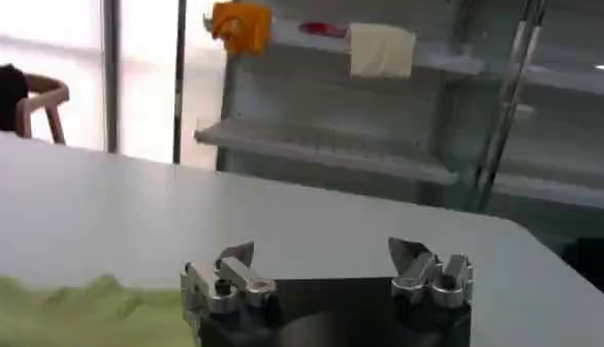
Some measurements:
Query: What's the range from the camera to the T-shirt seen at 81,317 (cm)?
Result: I'd estimate 26.7 cm.
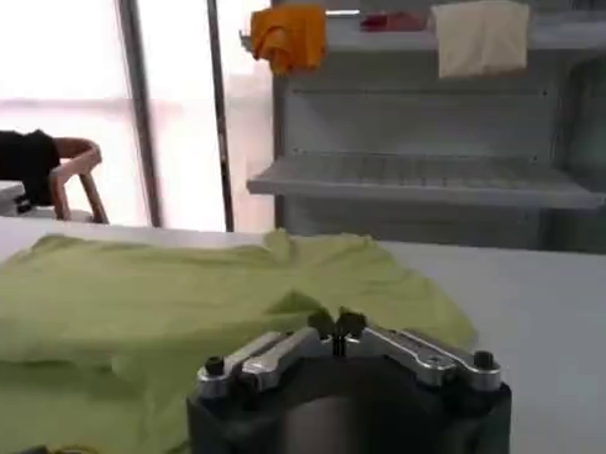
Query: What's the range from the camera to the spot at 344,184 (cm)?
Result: I'd estimate 106.8 cm.
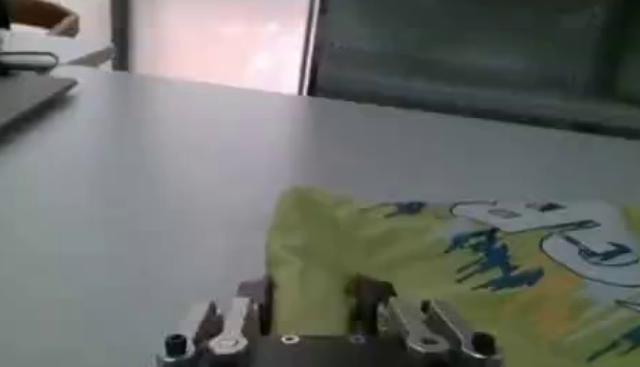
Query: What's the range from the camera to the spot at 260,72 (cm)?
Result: I'd estimate 172.3 cm.
